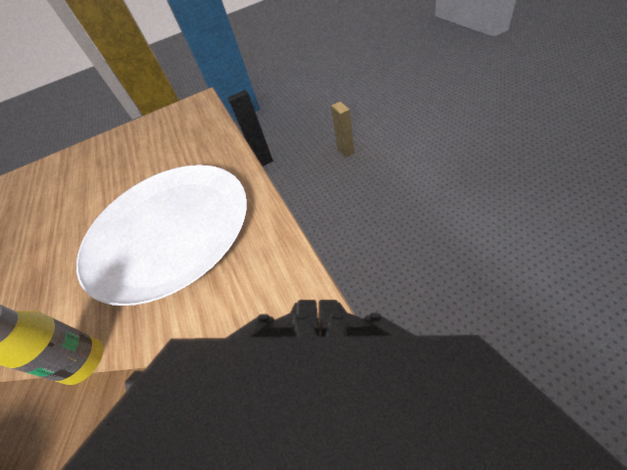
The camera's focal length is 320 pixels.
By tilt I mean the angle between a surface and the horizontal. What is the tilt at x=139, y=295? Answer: about 21°
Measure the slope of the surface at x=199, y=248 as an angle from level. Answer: about 0°
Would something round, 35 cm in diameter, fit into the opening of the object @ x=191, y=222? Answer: no
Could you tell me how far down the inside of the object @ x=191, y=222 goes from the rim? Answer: about 1 cm
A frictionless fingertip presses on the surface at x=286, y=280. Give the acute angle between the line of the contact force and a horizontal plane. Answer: about 90°
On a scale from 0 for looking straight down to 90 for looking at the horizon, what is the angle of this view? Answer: about 39°
